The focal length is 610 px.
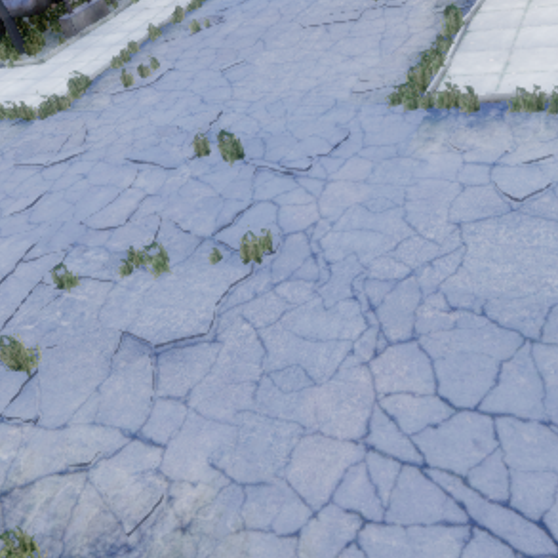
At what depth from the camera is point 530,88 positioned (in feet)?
32.0

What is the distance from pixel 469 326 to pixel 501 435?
1309 millimetres

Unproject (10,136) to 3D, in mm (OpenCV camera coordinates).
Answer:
(-6097, -3256, 13573)

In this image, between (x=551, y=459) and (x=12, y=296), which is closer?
(x=551, y=459)

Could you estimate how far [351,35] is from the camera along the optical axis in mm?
13412

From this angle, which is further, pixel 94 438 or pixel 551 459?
pixel 94 438

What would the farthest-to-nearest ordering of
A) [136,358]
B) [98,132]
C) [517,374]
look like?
[98,132]
[136,358]
[517,374]

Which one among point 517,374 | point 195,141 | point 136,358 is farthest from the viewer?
point 195,141

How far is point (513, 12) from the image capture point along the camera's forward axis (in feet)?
40.3

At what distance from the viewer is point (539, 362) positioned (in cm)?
582

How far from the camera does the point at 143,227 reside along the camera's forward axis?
914 centimetres

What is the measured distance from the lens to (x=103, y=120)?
13.0 m

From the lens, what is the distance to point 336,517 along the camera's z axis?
5131 mm

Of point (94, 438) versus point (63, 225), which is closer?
point (94, 438)

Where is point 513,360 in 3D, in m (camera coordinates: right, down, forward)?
(2.23, 0.77, 5.90)

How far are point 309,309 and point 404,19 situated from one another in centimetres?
909

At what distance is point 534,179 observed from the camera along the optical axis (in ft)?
25.9

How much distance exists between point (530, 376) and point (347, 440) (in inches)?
70.8

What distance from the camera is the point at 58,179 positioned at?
1125 cm

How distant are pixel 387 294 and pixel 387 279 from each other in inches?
10.2

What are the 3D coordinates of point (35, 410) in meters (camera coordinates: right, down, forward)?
(-2.73, 1.46, 6.82)

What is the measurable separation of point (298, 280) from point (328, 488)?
9.22ft

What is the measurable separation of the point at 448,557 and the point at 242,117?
8.75 metres
